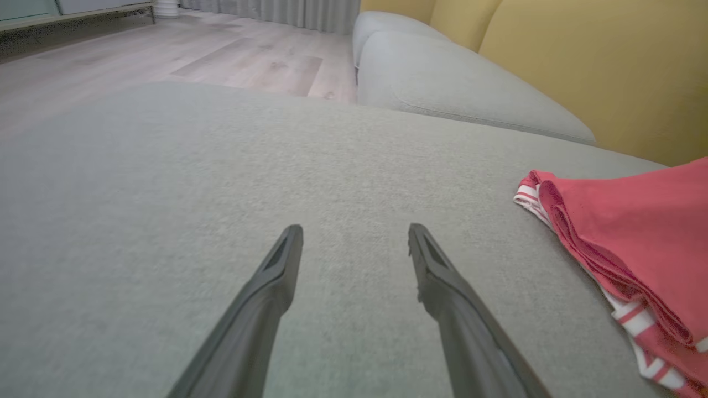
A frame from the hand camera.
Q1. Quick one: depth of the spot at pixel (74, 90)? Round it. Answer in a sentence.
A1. Measured from the camera, the spot at pixel (74, 90) is 109cm away.

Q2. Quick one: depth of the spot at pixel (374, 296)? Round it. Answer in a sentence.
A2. Measured from the camera, the spot at pixel (374, 296) is 16cm away.

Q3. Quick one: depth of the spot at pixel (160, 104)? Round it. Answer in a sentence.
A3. Measured from the camera, the spot at pixel (160, 104) is 31cm away.

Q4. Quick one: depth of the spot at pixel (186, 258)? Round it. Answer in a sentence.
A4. Measured from the camera, the spot at pixel (186, 258) is 16cm away.

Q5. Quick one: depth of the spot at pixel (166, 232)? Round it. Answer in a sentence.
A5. Measured from the camera, the spot at pixel (166, 232) is 17cm away.

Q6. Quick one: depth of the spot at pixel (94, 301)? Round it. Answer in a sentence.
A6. Measured from the camera, the spot at pixel (94, 301) is 14cm away.

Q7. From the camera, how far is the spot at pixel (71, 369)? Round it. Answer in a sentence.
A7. In this image, the depth of the spot at pixel (71, 369) is roughly 12cm.

